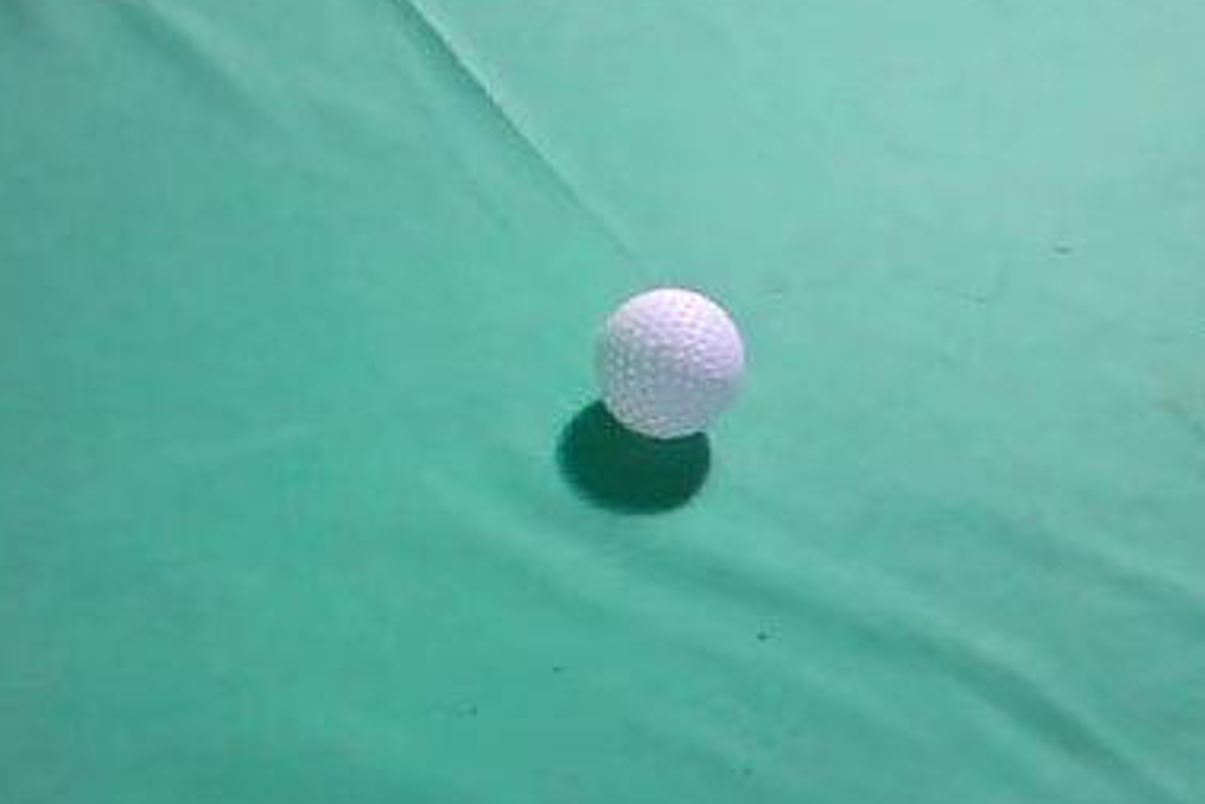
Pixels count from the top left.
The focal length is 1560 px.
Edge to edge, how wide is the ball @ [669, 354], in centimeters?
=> 3.8 cm
